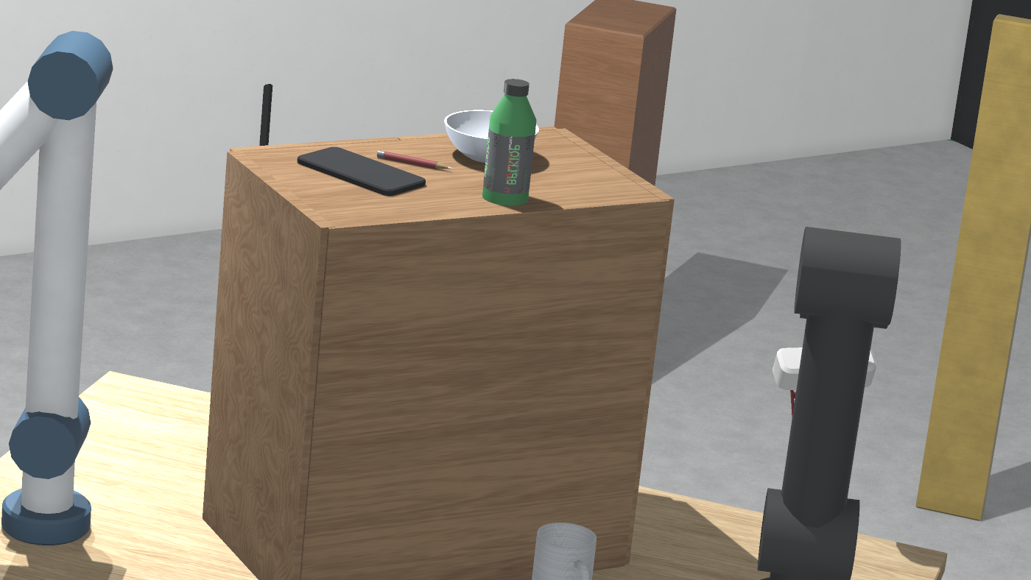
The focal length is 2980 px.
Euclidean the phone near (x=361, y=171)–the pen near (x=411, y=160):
0.09 m.
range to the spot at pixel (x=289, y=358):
3.59 m.
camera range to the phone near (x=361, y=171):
3.66 m.
